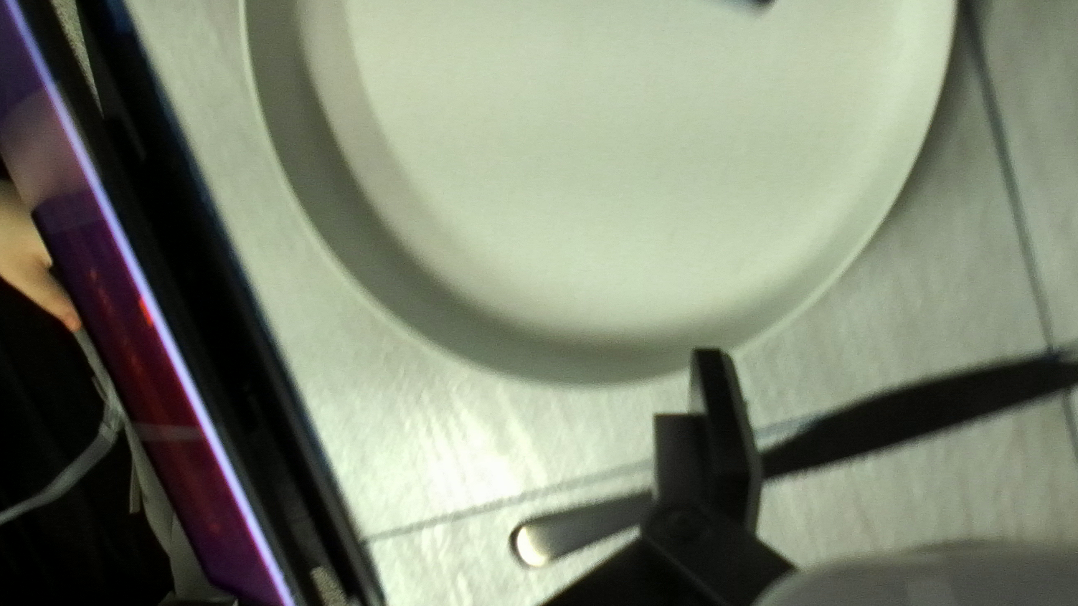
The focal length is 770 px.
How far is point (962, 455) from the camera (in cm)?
29.0
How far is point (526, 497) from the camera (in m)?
0.341
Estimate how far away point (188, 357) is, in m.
0.346
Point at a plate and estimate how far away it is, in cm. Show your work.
Pixel: (599, 170)
Endpoints: (295, 190), (899, 190)
Size in pixels = 899 - 295 = 604 px
Physical size ≈ 22.7 cm
Depth = focal length · physical size / size in pixels = 770 · 22.7 / 604 = 28.9 cm
